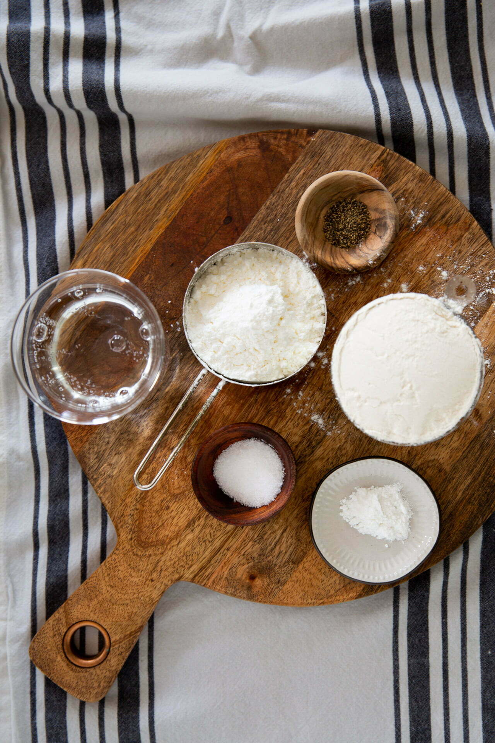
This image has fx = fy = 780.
true width of the clear glass bowl at pixel column 87, row 347	4 inches
width of the small white plate	3 inches
the metal measuring cup estimated length	7 inches
the small wooden salt bowl at pixel column 218, row 495 camera distance	19 inches
gripper opening for the creamy white cheese at pixel column 406, row 368	3 inches
closer one (the creamy white cheese at pixel column 406, row 368, the clear glass bowl at pixel column 87, row 347)	the creamy white cheese
